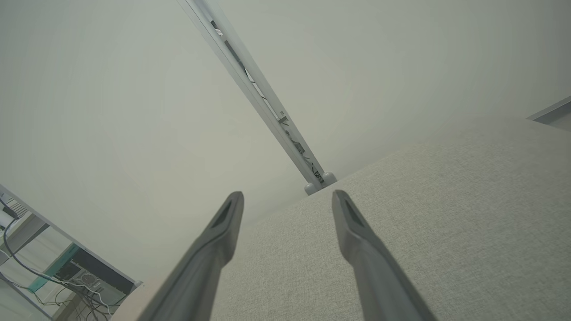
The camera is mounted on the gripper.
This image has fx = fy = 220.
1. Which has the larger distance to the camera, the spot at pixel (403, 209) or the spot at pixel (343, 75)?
The spot at pixel (343, 75)
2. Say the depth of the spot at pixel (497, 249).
20.4 centimeters
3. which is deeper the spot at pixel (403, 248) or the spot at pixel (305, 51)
The spot at pixel (305, 51)
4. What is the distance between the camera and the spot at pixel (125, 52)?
59.1 centimeters
